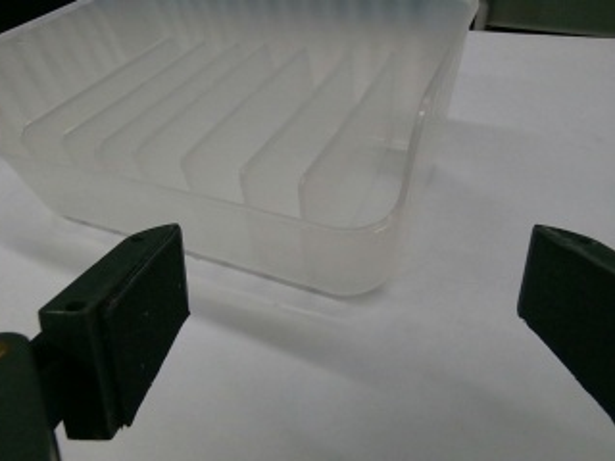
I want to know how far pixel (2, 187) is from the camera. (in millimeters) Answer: 287
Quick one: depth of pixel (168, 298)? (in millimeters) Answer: 87
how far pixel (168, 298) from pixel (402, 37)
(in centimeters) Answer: 20.0
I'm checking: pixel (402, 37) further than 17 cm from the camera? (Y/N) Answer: Y
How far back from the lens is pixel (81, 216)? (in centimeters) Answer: 23.5
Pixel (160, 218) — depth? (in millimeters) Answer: 197
